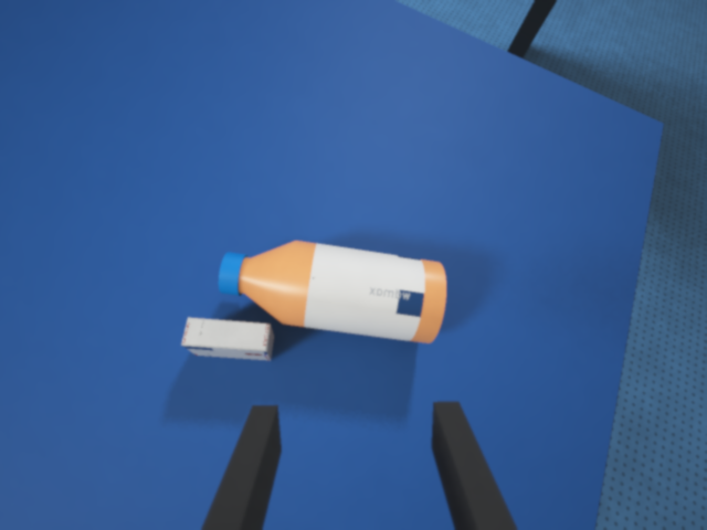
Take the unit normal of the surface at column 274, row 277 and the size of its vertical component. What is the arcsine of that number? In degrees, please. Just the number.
55
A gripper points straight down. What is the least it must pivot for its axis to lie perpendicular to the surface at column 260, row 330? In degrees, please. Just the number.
1
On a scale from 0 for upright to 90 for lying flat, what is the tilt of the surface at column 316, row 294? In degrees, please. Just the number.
59
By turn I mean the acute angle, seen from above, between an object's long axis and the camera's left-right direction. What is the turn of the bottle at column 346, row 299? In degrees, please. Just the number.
6
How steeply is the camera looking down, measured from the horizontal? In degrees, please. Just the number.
65
